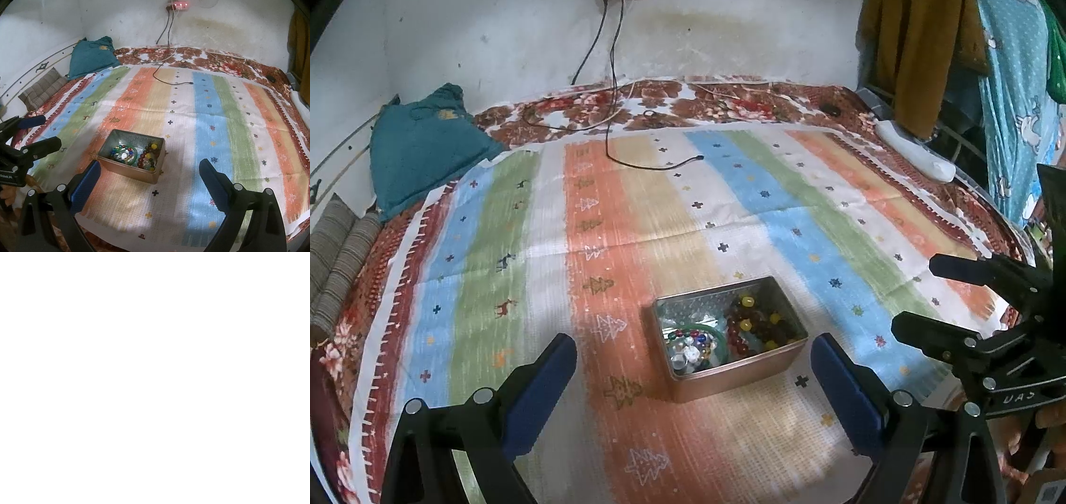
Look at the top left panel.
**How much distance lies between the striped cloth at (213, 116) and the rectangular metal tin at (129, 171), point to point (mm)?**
338

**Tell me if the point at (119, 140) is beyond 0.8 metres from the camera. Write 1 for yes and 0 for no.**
0

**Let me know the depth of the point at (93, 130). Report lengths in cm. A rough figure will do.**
40

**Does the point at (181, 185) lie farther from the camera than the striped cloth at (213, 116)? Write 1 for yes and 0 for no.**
0

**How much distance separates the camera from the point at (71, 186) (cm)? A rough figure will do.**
7

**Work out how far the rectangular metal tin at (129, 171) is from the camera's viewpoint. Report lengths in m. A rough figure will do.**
0.26

